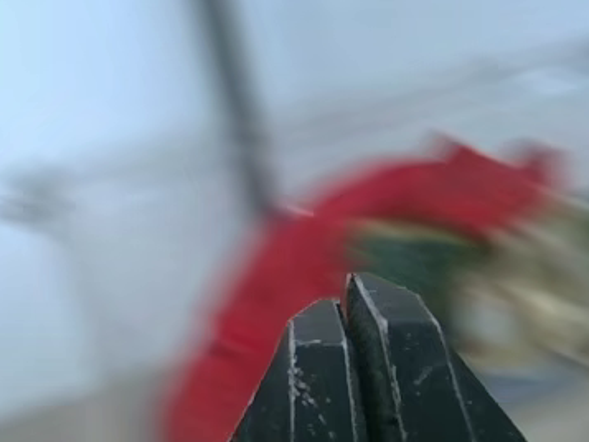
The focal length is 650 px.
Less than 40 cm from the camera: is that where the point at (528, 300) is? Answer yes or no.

yes

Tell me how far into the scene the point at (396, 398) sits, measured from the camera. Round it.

about 6 cm

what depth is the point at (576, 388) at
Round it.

about 33 cm

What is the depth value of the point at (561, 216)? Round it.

about 31 cm

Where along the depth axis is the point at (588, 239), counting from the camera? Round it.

about 32 cm

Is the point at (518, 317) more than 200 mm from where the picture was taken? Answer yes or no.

yes

